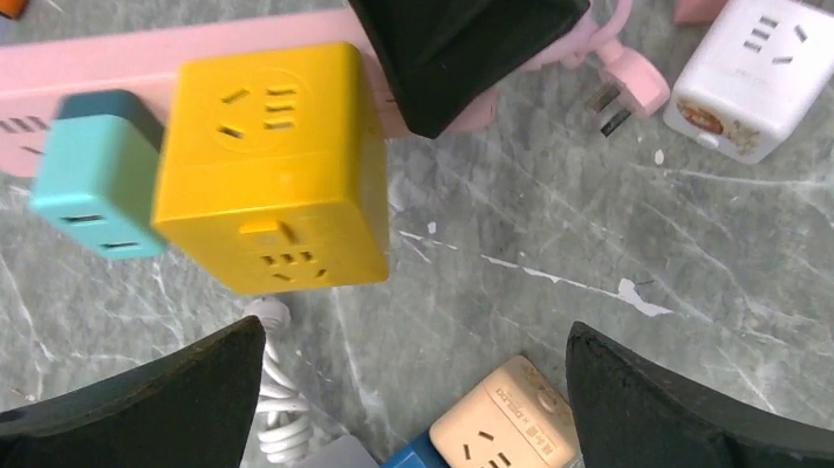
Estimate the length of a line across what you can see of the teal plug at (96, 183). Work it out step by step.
Physical size ≈ 5.4 cm
Edge pixels: (95, 93), (98, 253)
Size in the image = √((98 - 95)² + (253 - 93)²) = 160 px
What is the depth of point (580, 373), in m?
0.132
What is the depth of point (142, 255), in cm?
18.0
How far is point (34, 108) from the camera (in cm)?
17.3
